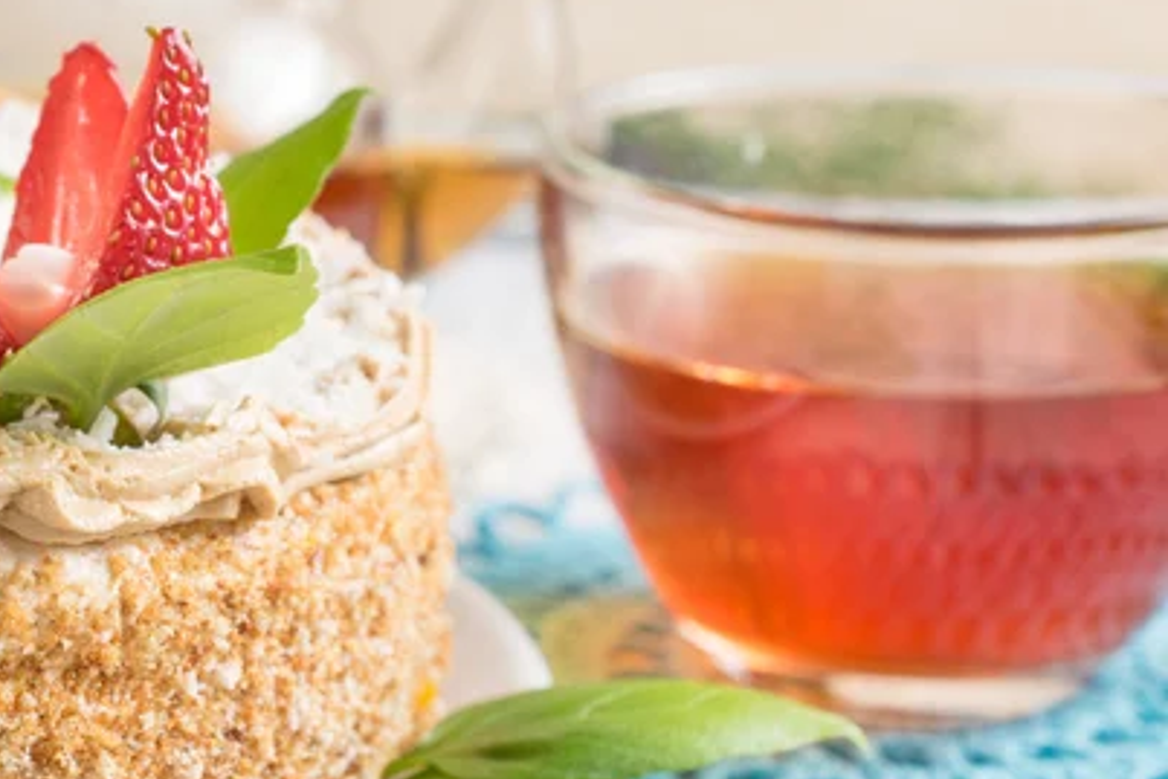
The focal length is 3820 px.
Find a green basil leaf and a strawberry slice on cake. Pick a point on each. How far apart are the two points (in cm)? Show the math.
Green basil leaf: at (615, 734), depth ≈ 49.4 cm
Strawberry slice on cake: at (62, 204), depth ≈ 46.3 cm
Offset across the image ≈ 9.6 cm
Depth offset = 49.4 - 46.3 = 3.1 cm
Straight-line distance = sqrt(offset across the image^2 + depth offset^2) = sqrt(9.6^2 + 3.1^2) = 10.1 cm
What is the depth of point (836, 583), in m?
0.562
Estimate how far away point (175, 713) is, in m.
0.450
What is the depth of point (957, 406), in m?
0.543
